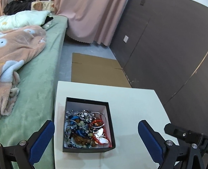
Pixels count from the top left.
sensor-to-dark wall at column 170, row 45 distance: 69.7 cm.
spatial distance the dark wall at column 170, row 45 to the white table at column 131, row 102: 69.8 cm.
the black box at column 89, row 149 distance from viewpoint: 16.4 cm.
farther one between the white table at column 131, row 102 and the bed at column 34, row 82: The white table.
deeper object, the point at column 11, row 128 vs the point at column 123, row 128: The point at column 123, row 128.
closer: the point at column 140, row 114 or the point at column 130, row 27: The point at column 140, row 114.
